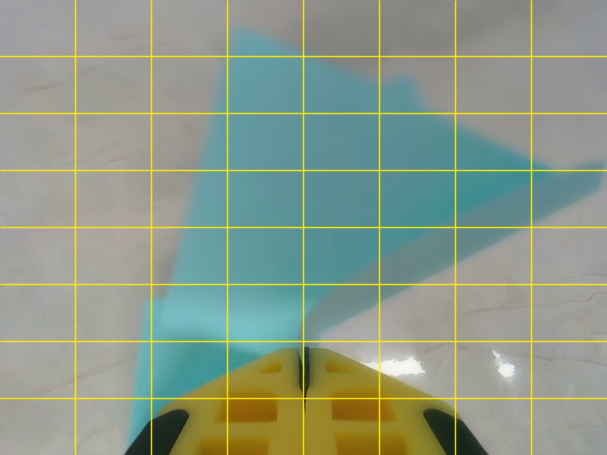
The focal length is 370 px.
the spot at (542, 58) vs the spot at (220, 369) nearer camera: the spot at (542, 58)
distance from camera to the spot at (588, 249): 0.147 m
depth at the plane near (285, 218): 0.151 m
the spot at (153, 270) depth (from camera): 0.160 m
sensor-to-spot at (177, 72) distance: 0.146 m
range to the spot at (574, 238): 0.147 m
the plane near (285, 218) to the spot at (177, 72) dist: 0.071 m
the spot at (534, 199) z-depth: 0.145 m
